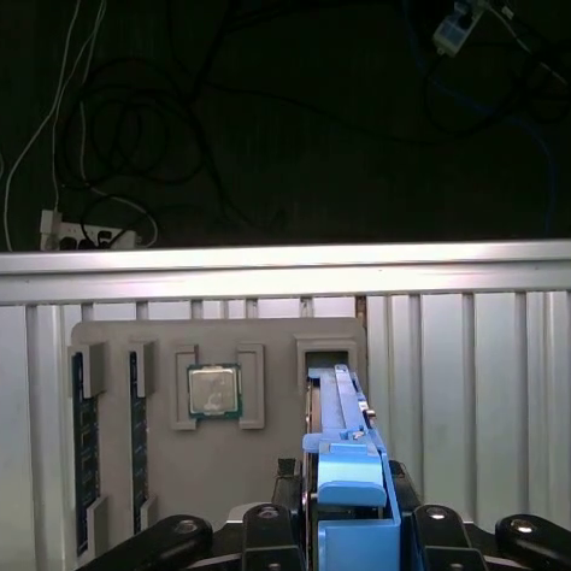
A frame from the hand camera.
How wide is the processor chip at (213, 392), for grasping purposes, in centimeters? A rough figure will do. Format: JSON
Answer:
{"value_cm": 4}
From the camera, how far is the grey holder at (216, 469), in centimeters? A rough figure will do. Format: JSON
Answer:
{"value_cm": 34}
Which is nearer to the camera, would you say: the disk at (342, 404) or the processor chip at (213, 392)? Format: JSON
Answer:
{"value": "disk"}
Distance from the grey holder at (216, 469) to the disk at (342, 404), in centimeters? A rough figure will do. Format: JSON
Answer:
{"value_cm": 19}
